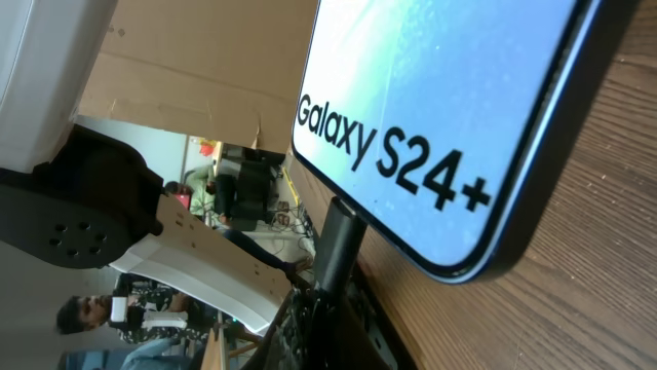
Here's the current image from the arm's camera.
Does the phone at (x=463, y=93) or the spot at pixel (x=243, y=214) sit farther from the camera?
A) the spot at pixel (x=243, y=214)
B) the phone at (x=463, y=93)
A) the spot at pixel (x=243, y=214)
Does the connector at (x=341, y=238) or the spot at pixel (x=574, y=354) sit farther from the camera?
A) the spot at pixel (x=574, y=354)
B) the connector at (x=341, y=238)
A) the spot at pixel (x=574, y=354)
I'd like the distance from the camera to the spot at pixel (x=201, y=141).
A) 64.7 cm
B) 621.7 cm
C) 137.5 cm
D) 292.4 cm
D) 292.4 cm
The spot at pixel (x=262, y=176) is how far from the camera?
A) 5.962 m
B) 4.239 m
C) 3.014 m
C) 3.014 m
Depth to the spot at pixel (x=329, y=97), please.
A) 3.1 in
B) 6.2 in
A) 3.1 in
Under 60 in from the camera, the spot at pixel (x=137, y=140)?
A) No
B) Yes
A) No
